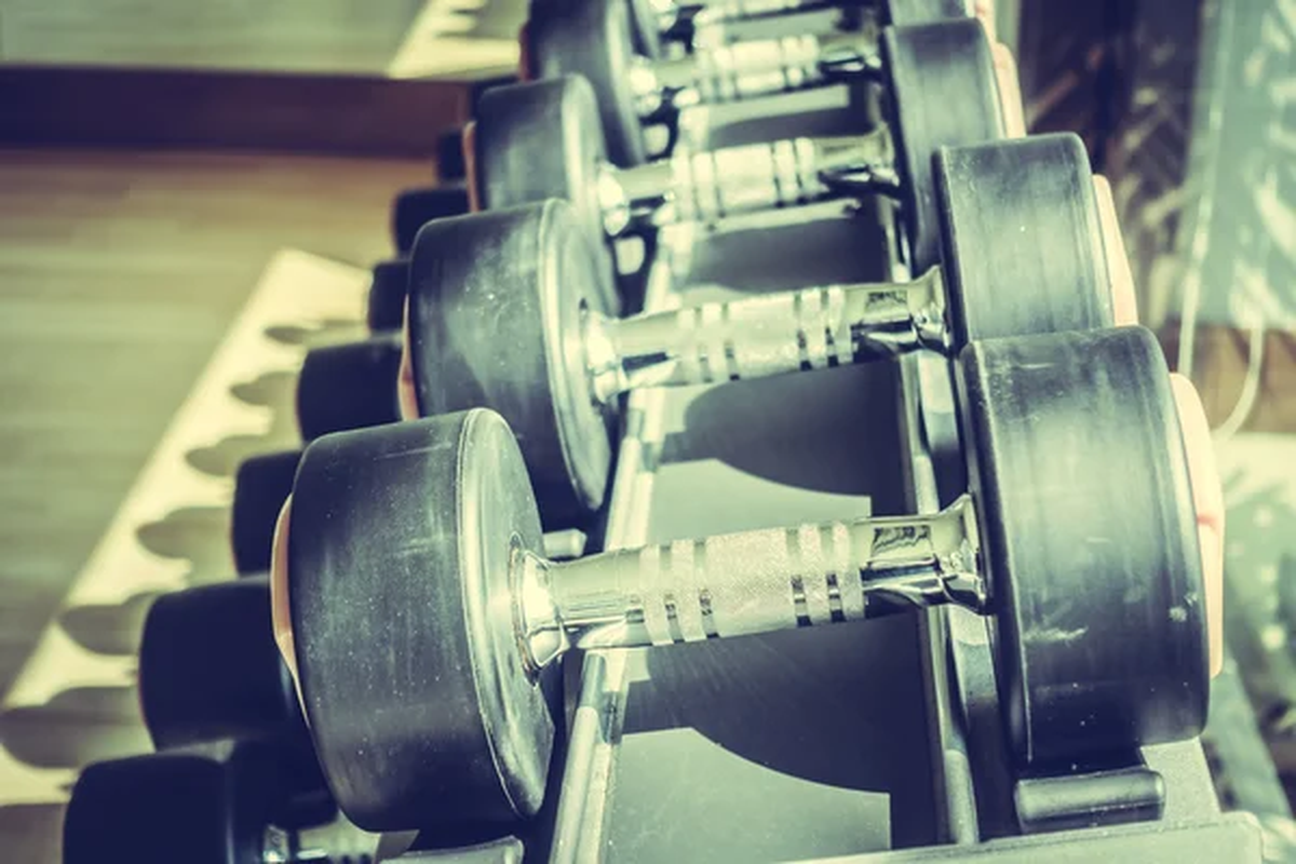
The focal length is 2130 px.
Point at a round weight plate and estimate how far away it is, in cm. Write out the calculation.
Location: (1087, 541)
Endpoints: (1061, 333), (1113, 748)
Size in the image = √((1113 - 1061)² + (748 - 333)²) = 418 px
Real size ≈ 11.5 cm
Depth = focal length × real size / size in the image = 2130 × 11.5 / 418 = 58.6 cm
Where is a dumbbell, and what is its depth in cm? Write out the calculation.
Location: (519, 614)
Endpoints: (279, 633), (1193, 530)
Size in the image = √((1193 - 279)² + (633 - 530)²) = 920 px
Real size ≈ 26.4 cm
Depth = focal length × real size / size in the image = 2130 × 26.4 / 920 = 61.1 cm
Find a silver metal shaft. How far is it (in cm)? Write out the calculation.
Location: (750, 584)
Endpoints: (517, 610), (979, 554)
Size in the image = √((979 - 517)² + (610 - 554)²) = 465 px
Real size ≈ 14.0 cm
Depth = focal length × real size / size in the image = 2130 × 14.0 / 465 = 64.1 cm
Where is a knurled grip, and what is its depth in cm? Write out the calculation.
Location: (744, 582)
Endpoints: (560, 601), (867, 560)
Size in the image = √((867 - 560)² + (601 - 560)²) = 310 px
Real size ≈ 9.3 cm
Depth = focal length × real size / size in the image = 2130 × 9.3 / 310 = 63.9 cm
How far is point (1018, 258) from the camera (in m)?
0.69
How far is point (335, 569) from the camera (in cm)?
61.6
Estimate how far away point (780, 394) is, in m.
0.81
